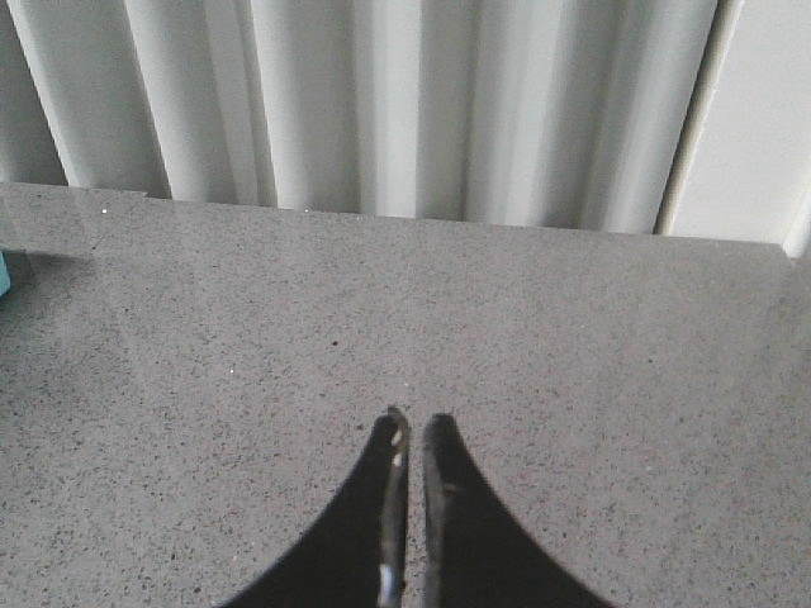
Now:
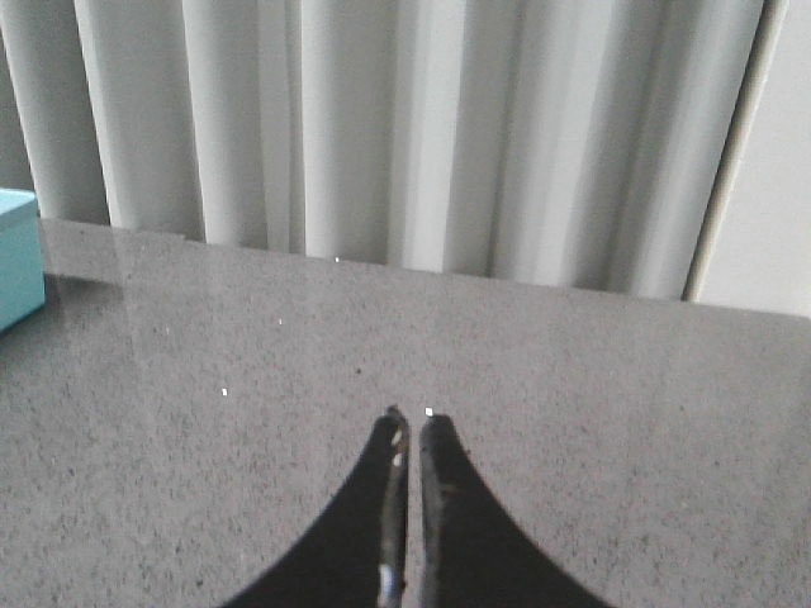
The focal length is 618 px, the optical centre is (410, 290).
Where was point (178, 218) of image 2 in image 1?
[137, 172]
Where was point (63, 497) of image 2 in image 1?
[58, 509]
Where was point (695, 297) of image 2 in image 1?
[667, 229]
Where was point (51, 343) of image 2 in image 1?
[23, 335]
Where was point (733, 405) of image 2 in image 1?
[699, 354]
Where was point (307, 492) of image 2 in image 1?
[292, 484]
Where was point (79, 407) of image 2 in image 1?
[60, 407]
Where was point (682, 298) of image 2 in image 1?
[654, 231]
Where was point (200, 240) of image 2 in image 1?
[164, 195]
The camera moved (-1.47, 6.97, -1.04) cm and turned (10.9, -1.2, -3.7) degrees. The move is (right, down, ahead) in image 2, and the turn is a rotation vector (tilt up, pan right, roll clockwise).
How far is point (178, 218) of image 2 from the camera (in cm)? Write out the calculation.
Match in image 1: (137, 172)
Lens distortion: small
Without the rotation = (137, 172) rotated by (-10.9, 1.2, 3.7) degrees = (162, 275)
Shift in y = 275 - 218 = 57 px
Pixels from centre = 275 - 290 = -15 px
Depth = (focal length * move down - pixels from centre * move ahead) / shift = (618 * 6.97 - (-15) * (-1.04)) / 57 = (4307.46 - 15.6) / 57 = 4291.86 / 57 = 75.3 cm
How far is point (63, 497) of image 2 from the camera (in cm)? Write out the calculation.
Match in image 1: (58, 509)
Lens distortion: small
Without the rotation = (58, 509) rotated by (-10.9, 1.2, 3.7) degrees = (27, 623)
Shift in y = 623 - 497 = 126 px
Pixels from centre = 623 - 290 = 333 px
Depth = (focal length * move down - pixels from centre * move ahead) / shift = (618 * 6.97 - 333 * (-1.04)) / 126 = (4307.46 - (-346.32)) / 126 = 4653.78 / 126 = 36.9 cm
